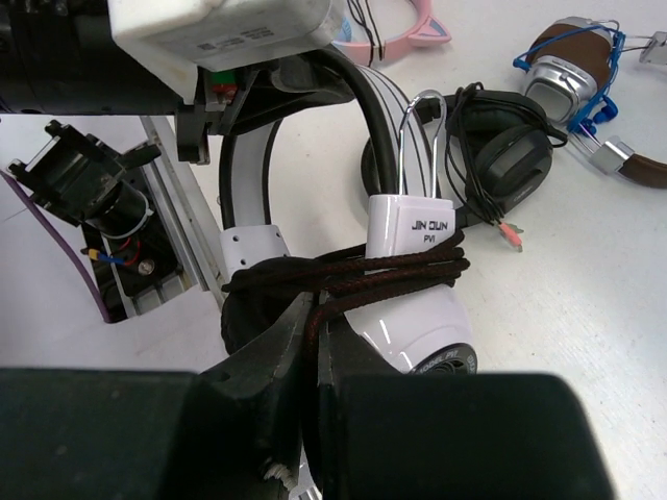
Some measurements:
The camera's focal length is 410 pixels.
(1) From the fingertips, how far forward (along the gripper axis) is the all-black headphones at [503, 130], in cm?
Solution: 24.7 centimetres
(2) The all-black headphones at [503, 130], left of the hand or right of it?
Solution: right
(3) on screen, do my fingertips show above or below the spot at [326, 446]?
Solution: above
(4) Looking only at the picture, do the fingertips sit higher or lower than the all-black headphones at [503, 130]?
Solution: lower
